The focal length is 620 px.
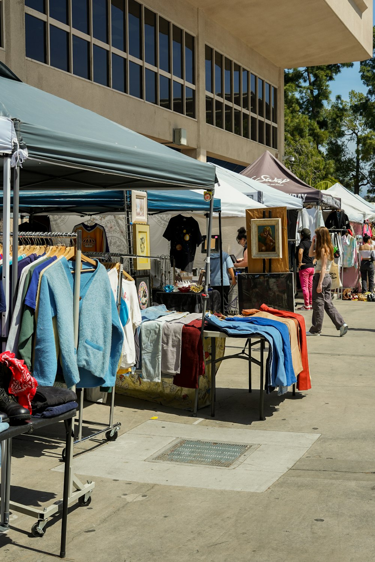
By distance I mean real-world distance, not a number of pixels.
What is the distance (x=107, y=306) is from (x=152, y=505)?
1518 mm

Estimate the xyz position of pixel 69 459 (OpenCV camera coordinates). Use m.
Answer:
(-0.68, 1.03, 3.60)

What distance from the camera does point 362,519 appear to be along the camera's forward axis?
12.6 ft

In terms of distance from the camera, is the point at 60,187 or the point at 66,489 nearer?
the point at 66,489

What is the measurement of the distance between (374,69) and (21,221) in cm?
4305

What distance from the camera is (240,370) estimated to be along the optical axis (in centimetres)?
845

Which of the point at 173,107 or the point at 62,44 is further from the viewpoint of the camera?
the point at 173,107

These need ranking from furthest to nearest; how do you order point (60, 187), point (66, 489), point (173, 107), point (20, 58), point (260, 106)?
point (260, 106) → point (173, 107) → point (20, 58) → point (60, 187) → point (66, 489)

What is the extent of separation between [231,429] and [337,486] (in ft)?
5.30

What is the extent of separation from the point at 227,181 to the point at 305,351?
23.2 ft

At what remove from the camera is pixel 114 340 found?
5.01 m

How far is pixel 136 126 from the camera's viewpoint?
18.6 metres

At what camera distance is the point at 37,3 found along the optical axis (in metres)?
14.8

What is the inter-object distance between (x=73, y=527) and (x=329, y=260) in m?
7.46

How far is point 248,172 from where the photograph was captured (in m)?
17.1

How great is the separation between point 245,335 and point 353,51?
26.1m

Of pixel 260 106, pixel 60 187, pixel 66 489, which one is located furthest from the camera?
pixel 260 106

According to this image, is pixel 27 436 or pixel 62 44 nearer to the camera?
pixel 27 436

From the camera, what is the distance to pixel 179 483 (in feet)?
15.0

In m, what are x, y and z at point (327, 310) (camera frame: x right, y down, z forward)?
(2.40, 0.50, 10.67)

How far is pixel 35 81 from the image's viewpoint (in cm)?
1464

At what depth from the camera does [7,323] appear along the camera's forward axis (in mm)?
4262

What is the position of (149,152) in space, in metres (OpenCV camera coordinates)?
(-0.32, -1.10, 5.30)
